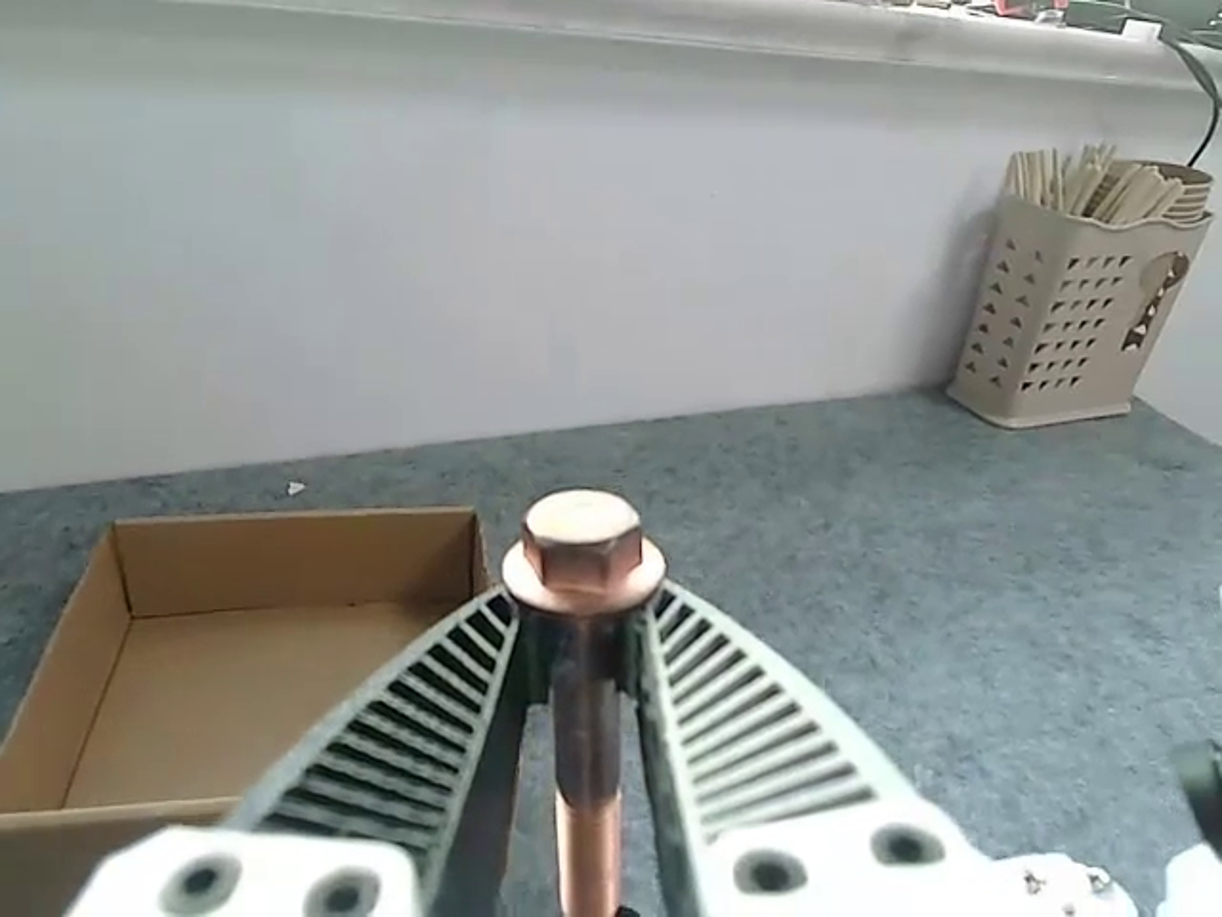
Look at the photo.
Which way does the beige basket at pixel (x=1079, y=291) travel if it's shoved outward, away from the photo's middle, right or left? right
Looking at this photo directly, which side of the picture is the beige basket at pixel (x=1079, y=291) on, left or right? right
